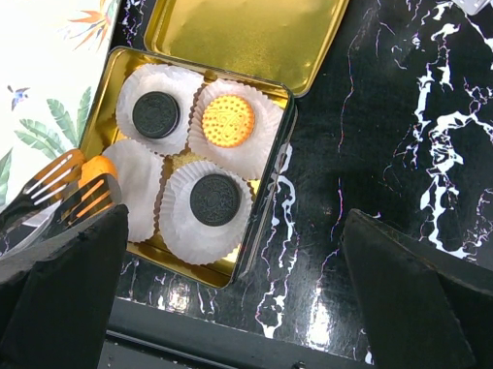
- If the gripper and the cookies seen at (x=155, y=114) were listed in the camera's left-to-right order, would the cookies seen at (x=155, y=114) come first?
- Yes.
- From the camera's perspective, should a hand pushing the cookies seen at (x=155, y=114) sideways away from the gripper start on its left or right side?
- Right.
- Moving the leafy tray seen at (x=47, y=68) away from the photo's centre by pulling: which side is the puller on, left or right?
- Left.
